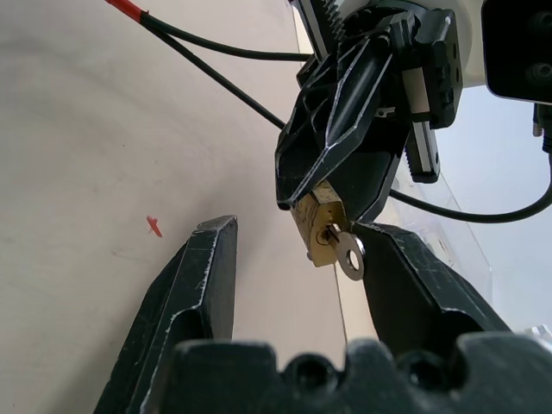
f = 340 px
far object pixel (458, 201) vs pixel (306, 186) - pixel (458, 201)
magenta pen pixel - no magenta pen visible
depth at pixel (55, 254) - 0.16 m
